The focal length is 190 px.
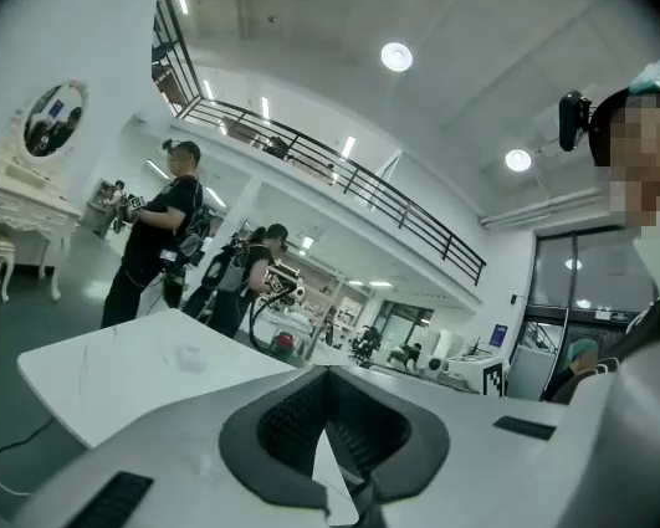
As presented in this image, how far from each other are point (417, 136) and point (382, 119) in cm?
85.1

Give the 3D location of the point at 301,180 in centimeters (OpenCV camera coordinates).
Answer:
(-45.8, -136.4, 292.9)

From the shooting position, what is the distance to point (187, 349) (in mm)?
437

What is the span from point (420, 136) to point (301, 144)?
2669 mm

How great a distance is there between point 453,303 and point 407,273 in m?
1.455

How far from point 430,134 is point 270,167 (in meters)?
3.586

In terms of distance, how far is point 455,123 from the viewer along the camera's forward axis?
3230mm

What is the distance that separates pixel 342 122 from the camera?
4.228 m

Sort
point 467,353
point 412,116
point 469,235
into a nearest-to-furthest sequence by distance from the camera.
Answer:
1. point 467,353
2. point 412,116
3. point 469,235

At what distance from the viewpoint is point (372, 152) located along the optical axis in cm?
474.2

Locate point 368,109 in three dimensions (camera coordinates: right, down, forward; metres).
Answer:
(0.858, -3.376, 3.471)

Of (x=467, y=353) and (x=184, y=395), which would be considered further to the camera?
(x=467, y=353)

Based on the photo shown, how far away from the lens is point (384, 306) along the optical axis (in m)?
5.896

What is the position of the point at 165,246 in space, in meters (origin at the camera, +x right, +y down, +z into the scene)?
(-1.007, -0.119, 0.935)

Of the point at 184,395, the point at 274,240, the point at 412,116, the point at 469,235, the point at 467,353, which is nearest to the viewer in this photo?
the point at 184,395

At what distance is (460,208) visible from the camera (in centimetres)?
408.9

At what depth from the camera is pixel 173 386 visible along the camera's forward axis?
0.307 m

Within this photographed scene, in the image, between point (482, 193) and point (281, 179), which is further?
point (482, 193)

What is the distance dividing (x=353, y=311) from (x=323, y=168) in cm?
410.7

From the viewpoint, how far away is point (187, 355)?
0.409m

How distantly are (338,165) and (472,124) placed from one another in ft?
10.397

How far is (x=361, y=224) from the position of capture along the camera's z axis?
3.187 meters
